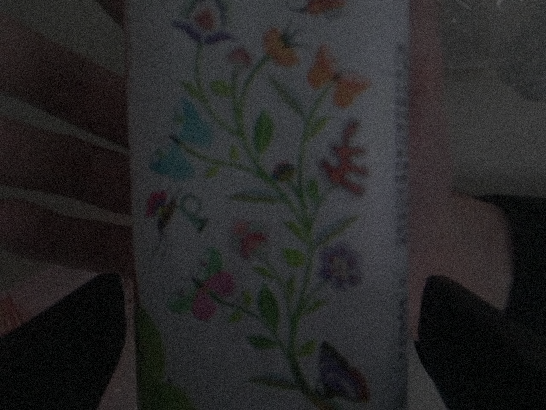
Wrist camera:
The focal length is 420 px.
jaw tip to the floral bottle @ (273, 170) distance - 2.4 inches.
